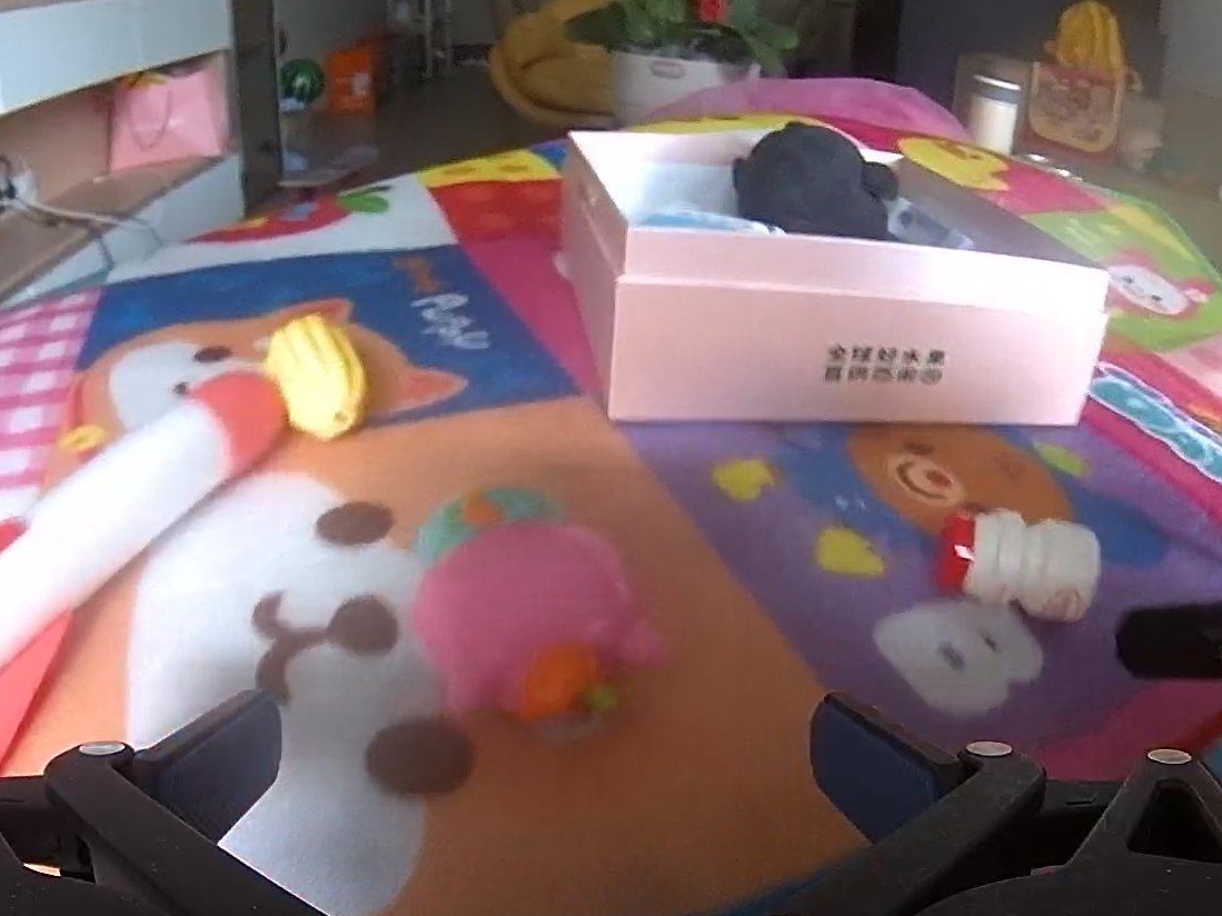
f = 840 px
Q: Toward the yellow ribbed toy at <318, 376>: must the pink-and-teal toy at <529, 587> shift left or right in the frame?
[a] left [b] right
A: a
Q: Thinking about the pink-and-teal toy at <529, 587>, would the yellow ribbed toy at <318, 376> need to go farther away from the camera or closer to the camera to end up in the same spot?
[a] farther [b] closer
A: b
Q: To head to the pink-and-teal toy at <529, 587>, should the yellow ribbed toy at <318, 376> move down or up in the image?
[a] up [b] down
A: b
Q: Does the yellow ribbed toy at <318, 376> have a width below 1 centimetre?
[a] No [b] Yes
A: a
